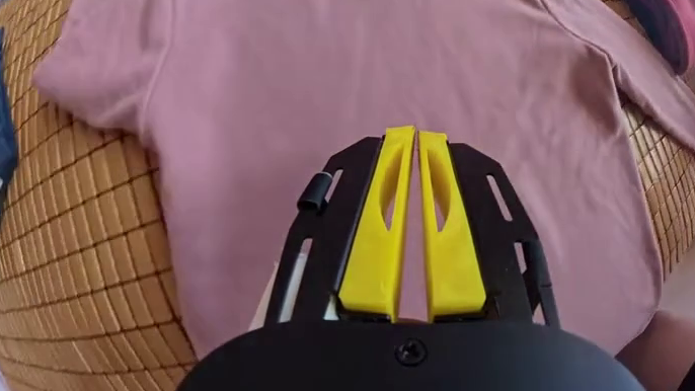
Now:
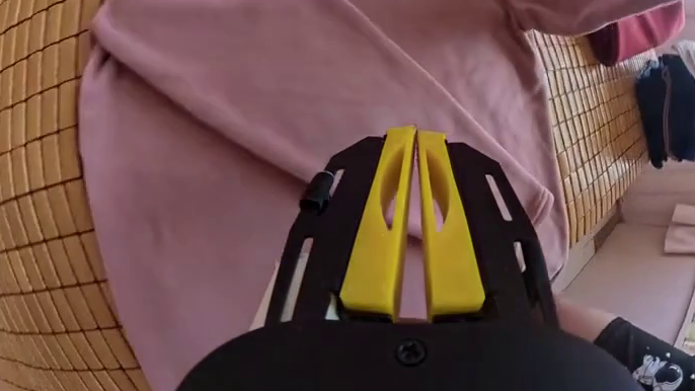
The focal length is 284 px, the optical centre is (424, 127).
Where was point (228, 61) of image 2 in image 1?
[298, 190]
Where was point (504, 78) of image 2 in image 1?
[584, 131]
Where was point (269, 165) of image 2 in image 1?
hidden
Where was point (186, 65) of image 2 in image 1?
[255, 202]
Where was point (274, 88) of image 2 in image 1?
hidden
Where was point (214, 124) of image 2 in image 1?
hidden
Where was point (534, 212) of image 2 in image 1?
[630, 262]
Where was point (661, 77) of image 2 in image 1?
out of view
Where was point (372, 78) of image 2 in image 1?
hidden
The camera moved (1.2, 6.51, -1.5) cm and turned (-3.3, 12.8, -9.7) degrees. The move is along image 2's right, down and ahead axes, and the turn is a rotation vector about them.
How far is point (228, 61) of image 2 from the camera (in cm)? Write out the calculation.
In image 1: (298, 190)
Lens distortion: too large to triangulate
Depth ≈ 18.1 cm
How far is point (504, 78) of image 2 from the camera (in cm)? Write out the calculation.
In image 1: (584, 131)
Lens distortion: too large to triangulate
Depth ≈ 31.9 cm
